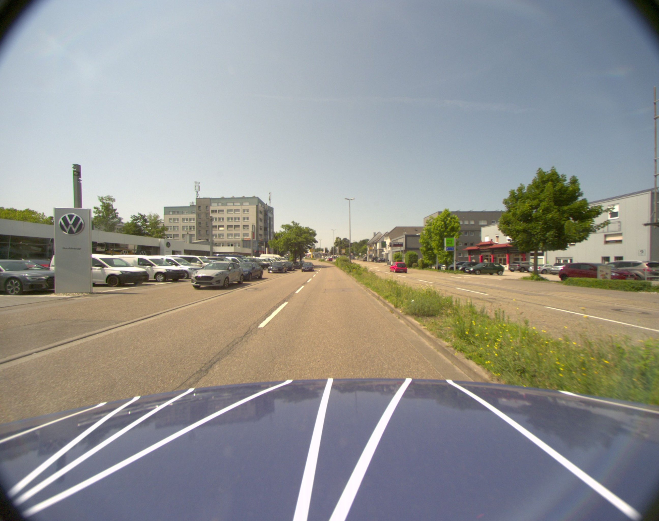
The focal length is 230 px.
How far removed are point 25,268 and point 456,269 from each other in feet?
113

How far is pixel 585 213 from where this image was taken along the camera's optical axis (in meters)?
14.1

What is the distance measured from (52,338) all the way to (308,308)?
6245mm

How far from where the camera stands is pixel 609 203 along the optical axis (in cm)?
2799

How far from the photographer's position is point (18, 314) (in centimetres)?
702

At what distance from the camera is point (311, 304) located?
8.81 meters

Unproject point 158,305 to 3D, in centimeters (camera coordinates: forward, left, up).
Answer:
(874, 650, -161)

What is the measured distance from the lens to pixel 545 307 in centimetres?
849

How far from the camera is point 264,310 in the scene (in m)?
7.92

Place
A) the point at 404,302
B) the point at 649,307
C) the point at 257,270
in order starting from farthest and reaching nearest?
the point at 257,270
the point at 649,307
the point at 404,302

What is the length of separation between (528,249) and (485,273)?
998 centimetres

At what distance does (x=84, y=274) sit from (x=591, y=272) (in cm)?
2917

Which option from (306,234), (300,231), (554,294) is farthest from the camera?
(300,231)

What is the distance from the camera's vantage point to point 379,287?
34.4 feet

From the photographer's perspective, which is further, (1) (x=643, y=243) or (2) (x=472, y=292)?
(1) (x=643, y=243)

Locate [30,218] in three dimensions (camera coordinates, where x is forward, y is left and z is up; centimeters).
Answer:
(5235, 6801, 1011)

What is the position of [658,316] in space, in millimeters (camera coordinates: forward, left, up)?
(7406, -10481, -1698)

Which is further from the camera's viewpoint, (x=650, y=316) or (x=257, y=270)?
(x=257, y=270)

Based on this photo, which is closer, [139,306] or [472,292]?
[139,306]

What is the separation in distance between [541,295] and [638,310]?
12.0 ft

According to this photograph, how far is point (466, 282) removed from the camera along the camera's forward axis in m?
18.6

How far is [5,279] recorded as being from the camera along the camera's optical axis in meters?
9.61

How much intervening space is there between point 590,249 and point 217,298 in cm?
4386
